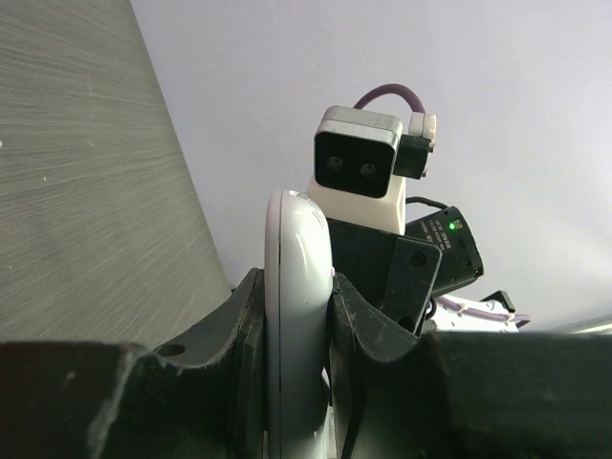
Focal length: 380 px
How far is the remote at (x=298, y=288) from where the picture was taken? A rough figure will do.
10 centimeters.
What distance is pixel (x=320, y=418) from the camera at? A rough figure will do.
That's 10 centimeters.
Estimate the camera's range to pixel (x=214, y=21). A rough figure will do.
The depth is 67 centimeters.
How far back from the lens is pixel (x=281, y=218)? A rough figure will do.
It's about 10 centimeters away.
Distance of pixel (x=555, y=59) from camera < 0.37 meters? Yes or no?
no
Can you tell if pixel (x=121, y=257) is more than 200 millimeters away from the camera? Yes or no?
yes
